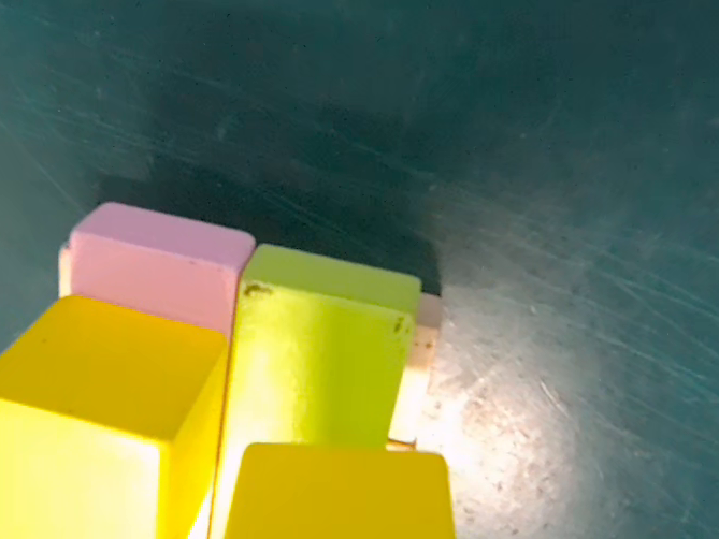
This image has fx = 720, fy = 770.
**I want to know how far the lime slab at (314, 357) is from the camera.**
121mm.

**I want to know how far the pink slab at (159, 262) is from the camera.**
118mm.

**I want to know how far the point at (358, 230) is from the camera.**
144mm.

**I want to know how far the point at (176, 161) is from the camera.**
143mm.

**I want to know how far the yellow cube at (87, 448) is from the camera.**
97mm.

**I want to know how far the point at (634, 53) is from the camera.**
127mm.

